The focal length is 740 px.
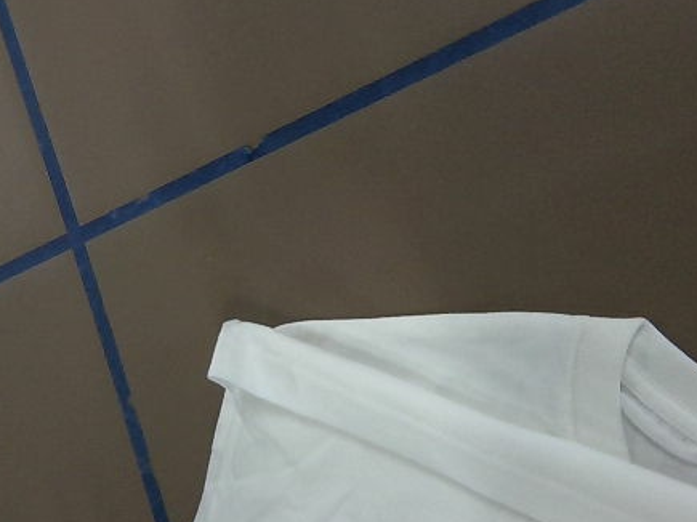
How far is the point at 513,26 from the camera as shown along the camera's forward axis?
34.4cm

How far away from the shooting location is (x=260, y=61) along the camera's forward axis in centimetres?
39.0

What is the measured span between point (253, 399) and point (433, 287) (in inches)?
4.46

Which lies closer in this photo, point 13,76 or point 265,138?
point 265,138

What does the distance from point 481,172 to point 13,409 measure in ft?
1.049

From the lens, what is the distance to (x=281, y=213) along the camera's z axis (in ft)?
1.271

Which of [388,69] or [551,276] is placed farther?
[388,69]

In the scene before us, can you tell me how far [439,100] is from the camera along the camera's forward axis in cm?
35.7

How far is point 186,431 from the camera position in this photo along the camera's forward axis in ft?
1.347

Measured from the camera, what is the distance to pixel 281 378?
0.385 metres

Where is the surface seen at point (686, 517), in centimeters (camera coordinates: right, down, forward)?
(14.3, 10.9, 32.0)

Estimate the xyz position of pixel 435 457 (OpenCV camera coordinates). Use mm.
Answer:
(41, 94, 359)

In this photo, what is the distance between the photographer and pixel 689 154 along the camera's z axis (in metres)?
0.320

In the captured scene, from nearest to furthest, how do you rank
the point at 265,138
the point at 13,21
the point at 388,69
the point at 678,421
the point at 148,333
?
1. the point at 678,421
2. the point at 388,69
3. the point at 265,138
4. the point at 148,333
5. the point at 13,21

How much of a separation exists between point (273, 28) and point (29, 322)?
0.233m

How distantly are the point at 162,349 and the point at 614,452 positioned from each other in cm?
23.9

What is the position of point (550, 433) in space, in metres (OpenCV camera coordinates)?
(0.091, 0.078, 0.341)

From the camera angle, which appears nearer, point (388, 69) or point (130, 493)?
point (388, 69)

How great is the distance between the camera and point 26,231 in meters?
0.449

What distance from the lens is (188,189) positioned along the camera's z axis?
0.408 meters

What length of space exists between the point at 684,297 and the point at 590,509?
10.3cm

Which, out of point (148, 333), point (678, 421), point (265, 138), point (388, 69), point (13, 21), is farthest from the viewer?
point (13, 21)

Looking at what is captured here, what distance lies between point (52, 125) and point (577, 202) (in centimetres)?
30.6
